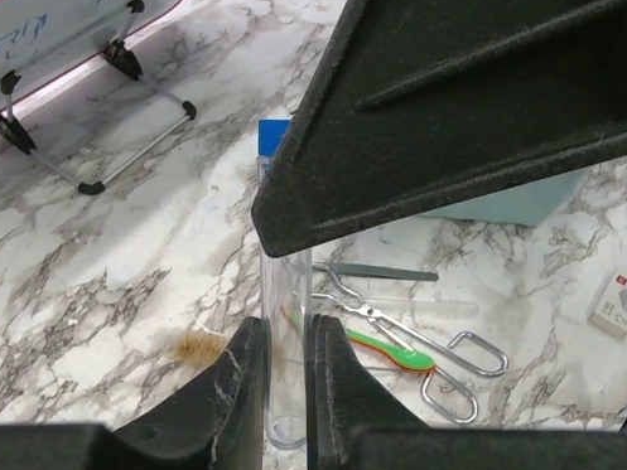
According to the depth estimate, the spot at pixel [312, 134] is 11.2 centimeters from the camera.
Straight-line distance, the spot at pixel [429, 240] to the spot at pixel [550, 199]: 11.4 centimeters.
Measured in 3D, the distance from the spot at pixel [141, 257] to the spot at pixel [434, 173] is 43.5 centimeters.
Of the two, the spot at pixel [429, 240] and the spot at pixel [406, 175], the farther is the spot at pixel [429, 240].
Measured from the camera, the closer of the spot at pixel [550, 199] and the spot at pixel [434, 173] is the spot at pixel [434, 173].
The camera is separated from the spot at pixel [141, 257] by 50.2 centimeters.
